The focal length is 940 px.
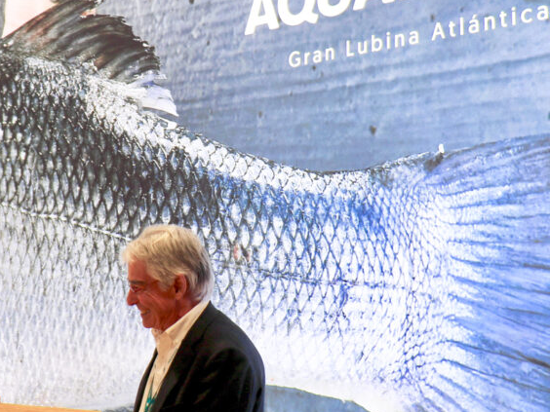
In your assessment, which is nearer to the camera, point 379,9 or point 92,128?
point 379,9

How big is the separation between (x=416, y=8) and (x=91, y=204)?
3.71ft

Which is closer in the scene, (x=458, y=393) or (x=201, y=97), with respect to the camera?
(x=458, y=393)

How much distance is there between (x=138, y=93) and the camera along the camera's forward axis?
2629 mm

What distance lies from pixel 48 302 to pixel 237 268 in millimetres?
780

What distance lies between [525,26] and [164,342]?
3.04ft

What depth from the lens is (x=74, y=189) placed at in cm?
272

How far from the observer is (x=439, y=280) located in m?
1.92

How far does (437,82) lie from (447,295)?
0.45 metres

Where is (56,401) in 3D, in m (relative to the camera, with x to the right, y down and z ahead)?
(-0.63, 0.57, 2.71)

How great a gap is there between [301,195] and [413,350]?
444mm

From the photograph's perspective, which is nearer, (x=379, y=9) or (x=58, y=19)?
(x=379, y=9)

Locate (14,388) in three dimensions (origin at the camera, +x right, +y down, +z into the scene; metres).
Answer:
(-0.80, 0.56, 2.86)

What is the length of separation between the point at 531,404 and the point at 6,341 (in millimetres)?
1730

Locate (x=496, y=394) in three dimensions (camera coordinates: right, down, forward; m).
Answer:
(0.43, 0.37, 1.85)

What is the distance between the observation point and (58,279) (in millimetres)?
2715

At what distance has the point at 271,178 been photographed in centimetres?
223

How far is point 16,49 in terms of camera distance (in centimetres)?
295

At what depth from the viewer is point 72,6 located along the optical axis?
112 inches

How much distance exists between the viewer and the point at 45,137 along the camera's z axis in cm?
283

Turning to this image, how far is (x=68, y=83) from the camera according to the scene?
2.77 m
